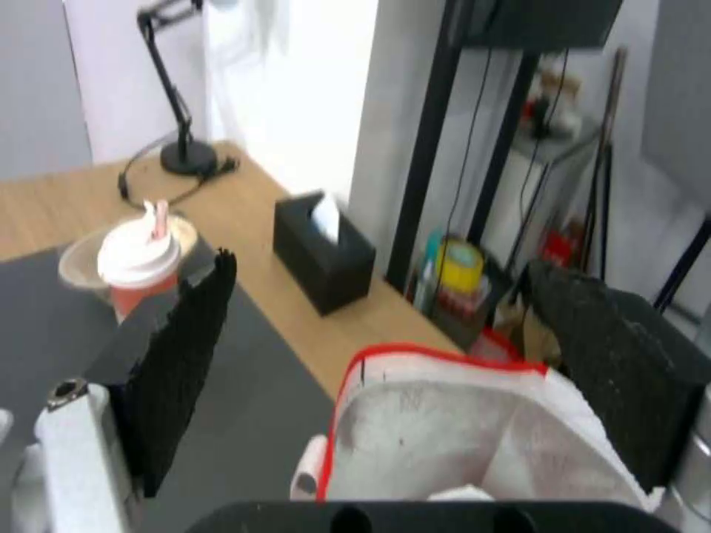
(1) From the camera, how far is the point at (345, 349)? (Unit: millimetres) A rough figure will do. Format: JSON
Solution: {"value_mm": 679}
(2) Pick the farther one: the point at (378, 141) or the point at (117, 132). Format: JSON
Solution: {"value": "point at (117, 132)"}
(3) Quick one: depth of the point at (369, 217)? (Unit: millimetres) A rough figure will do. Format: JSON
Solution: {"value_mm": 969}
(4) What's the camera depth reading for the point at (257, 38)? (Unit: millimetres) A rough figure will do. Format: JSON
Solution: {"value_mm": 992}
